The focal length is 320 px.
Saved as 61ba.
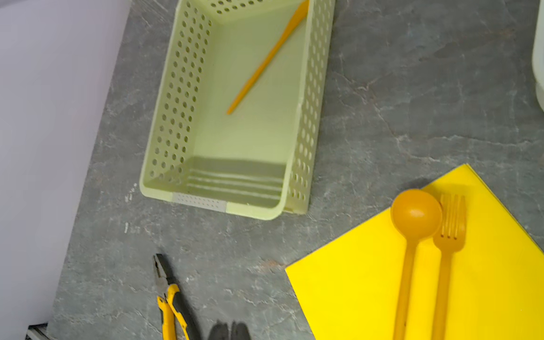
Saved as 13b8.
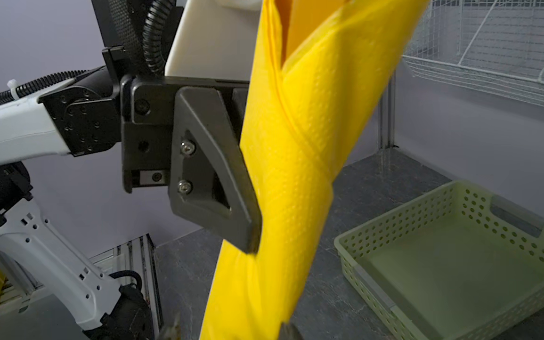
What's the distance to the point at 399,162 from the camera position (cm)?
~89.3 cm
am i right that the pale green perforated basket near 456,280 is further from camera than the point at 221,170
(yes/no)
yes
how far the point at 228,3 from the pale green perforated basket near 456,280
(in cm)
~60.1 cm
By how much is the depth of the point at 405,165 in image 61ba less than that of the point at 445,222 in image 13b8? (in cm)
34.8 cm
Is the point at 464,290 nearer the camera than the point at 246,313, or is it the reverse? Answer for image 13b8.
the point at 246,313
